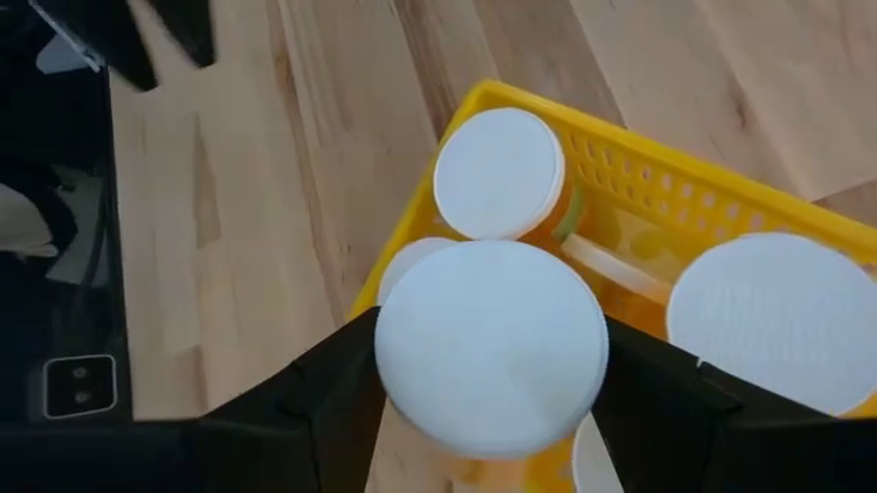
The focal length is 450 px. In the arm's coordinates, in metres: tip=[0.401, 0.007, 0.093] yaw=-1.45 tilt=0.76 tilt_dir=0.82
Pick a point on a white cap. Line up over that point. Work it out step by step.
White cap: at (491, 343)
Going straight down, the gripper lands at: (489, 323)
Error right in the image ≈ 0.013 m
Error up in the image ≈ -0.005 m
Image right, in the arm's axes = (cos(yaw), sin(yaw)) = (cos(-1.45), sin(-1.45)) = (0.121, -0.993)
Image up, in the arm's axes = (-sin(yaw), cos(yaw)) = (0.993, 0.121)
Move = error right × image right + error up × image up = 0.013 × (0.121, -0.993) + (-0.005) × (0.993, 0.121) = (-0.003, -0.014) m
Goal = tip + move = (0.401, 0.007) + (-0.003, -0.014) = (0.398, -0.007) m
Distance to move = √((-0.003)² + (-0.014)²) = 0.014 m
Lined up already (within 0.02 m)? 0.014 < 0.02, so yes
